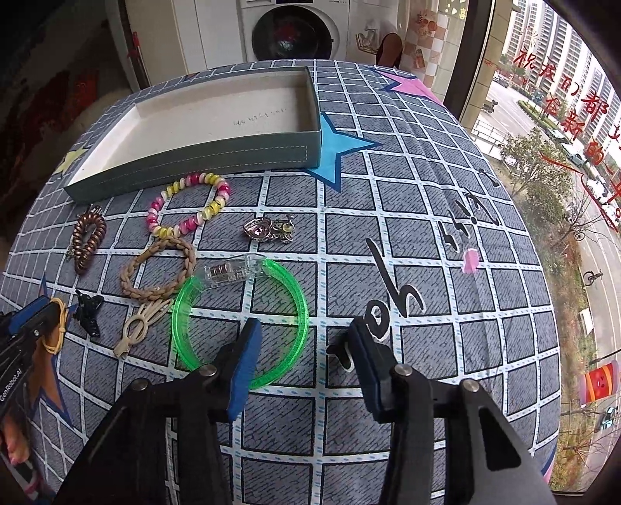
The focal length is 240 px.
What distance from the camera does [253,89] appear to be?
10.94 inches

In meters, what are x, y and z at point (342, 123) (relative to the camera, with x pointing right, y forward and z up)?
(0.043, 0.227, 0.155)

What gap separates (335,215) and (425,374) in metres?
0.119

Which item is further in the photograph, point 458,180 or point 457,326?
point 458,180

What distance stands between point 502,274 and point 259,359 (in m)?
0.185

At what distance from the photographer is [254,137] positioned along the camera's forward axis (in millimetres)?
157

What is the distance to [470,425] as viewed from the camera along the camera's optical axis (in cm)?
4.6

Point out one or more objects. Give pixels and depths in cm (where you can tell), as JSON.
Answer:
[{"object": "green bangle", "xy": [241, 323]}, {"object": "pink-and-yellow bead bracelet", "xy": [190, 206]}, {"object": "small heart charm", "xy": [268, 229], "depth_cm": 15.4}, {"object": "braided cord bracelet", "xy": [155, 272]}]

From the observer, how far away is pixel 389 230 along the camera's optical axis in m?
0.157

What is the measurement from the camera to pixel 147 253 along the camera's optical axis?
145 millimetres

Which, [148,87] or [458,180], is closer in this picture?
[458,180]

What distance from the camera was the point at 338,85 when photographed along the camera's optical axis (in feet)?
0.952

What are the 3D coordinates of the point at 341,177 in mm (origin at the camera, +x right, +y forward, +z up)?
(30, 181, 70)

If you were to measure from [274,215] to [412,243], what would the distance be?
98mm

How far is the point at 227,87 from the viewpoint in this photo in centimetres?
27.0

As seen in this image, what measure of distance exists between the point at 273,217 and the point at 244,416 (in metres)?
0.128

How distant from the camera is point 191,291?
12.9 cm

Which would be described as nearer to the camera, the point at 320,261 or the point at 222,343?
the point at 222,343
